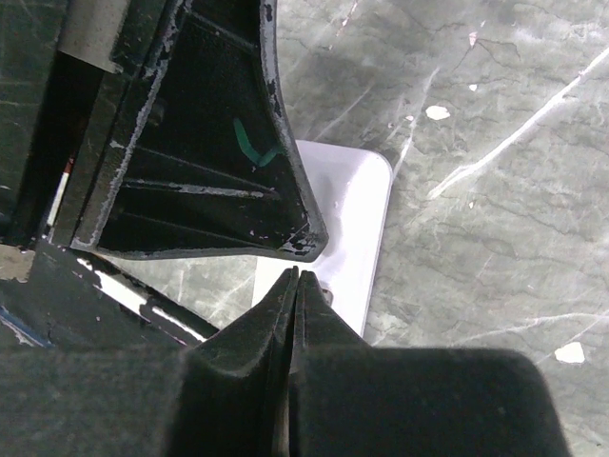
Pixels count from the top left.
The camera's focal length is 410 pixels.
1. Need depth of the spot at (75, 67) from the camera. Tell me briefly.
3.0 inches.
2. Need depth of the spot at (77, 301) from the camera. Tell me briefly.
9.2 inches.
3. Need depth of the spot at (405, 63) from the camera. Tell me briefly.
6.2 inches.
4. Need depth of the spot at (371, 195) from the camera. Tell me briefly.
6.3 inches.
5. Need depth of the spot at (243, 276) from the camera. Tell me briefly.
7.8 inches.
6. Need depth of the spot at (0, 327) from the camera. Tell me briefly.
9.9 inches.
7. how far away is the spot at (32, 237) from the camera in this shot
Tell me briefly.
Maybe 3.3 inches.
